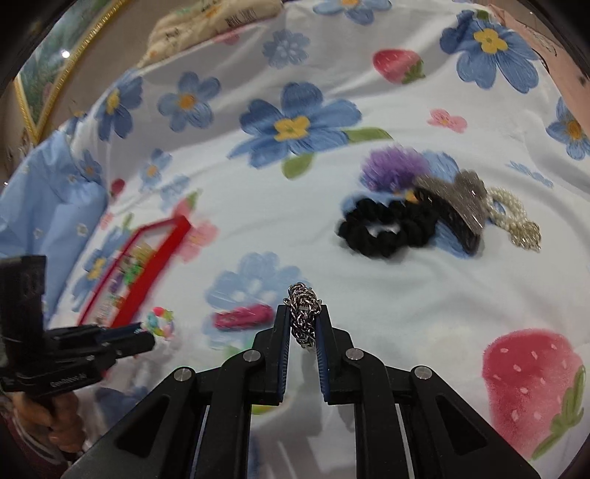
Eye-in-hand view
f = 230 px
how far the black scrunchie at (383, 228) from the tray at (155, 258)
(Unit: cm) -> About 29.5 centimeters, straight-line.
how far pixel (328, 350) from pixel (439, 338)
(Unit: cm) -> About 9.6 centimeters, straight-line.
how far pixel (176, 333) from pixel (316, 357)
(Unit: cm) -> About 14.9 centimeters, straight-line.
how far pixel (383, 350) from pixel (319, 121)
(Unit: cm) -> About 42.4 centimeters, straight-line.
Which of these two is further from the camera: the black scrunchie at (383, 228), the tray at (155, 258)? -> The tray, it's more distant.
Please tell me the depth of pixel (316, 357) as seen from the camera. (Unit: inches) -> I'd estimate 5.8 inches.
